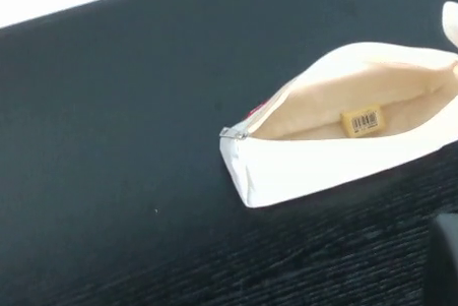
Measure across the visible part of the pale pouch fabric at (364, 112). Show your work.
Physical size ≈ 9.6 cm
Opposite edges: (338, 49), (388, 168)
Size in pixels = √((388 − 338)² + (168 − 49)²) = 129 px
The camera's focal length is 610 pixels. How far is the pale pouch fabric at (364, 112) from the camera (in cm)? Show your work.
Distance = focal length × physical size ÷ size in pixels = 610 × 9.6 ÷ 129 = 45.4 cm
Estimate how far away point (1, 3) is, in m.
0.573
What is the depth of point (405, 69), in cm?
47.2
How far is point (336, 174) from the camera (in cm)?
45.4
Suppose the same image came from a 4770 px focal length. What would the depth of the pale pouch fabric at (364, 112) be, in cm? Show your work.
Distance = focal length × physical size ÷ size in pixels = 4770 × 9.6 ÷ 129 = 355.0 cm
